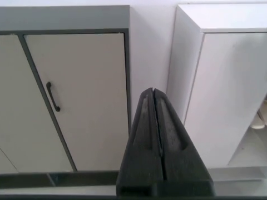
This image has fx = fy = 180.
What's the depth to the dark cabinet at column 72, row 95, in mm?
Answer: Approx. 555 millimeters
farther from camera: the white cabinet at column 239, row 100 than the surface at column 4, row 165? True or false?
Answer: False
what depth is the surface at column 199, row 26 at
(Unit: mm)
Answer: Approx. 444 millimeters
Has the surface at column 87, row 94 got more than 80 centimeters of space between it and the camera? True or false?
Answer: False
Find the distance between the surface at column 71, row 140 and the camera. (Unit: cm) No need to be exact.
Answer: Approx. 70 centimeters
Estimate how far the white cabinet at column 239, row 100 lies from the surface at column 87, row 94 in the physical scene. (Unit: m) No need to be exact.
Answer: Approx. 0.47 meters
